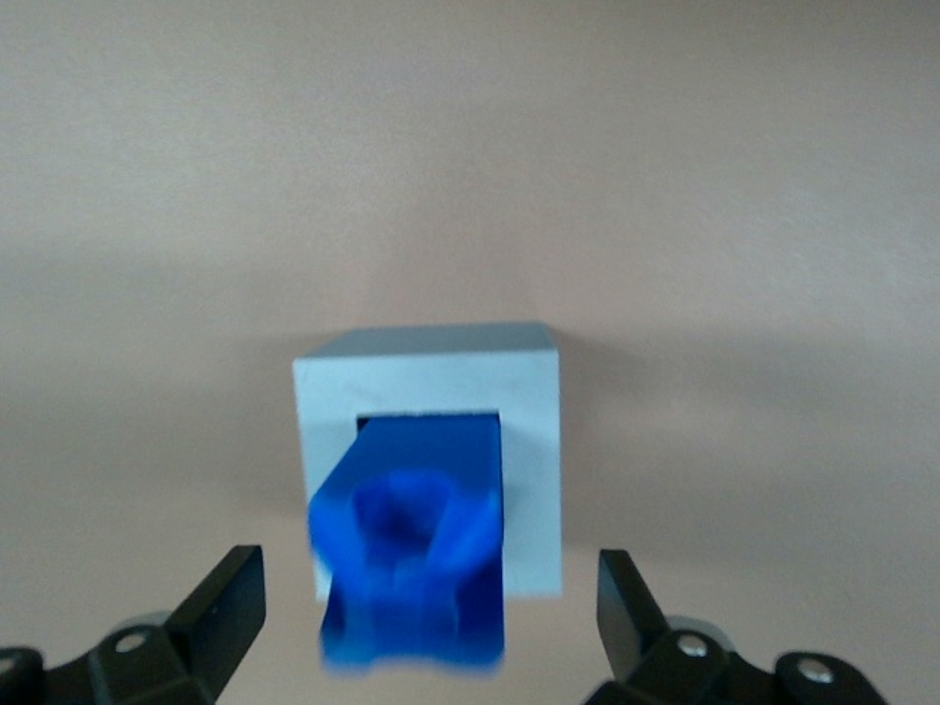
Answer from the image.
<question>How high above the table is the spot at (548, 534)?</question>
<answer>About 7.1 cm</answer>
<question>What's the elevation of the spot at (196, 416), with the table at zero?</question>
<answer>About 0.0 cm</answer>
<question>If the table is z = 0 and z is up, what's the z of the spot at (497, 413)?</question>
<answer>About 7.3 cm</answer>
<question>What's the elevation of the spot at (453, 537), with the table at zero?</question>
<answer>About 14.3 cm</answer>
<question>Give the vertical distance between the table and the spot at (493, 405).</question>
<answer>About 7.4 cm</answer>
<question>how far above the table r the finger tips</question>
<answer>About 13.1 cm</answer>
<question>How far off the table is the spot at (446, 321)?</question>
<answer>About 0.0 cm</answer>
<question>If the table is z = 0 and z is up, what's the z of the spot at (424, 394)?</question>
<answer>About 7.5 cm</answer>
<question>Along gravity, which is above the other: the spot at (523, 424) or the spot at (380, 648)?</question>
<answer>The spot at (380, 648)</answer>
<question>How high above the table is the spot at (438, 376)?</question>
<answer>About 7.5 cm</answer>
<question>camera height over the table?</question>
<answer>About 27.3 cm</answer>
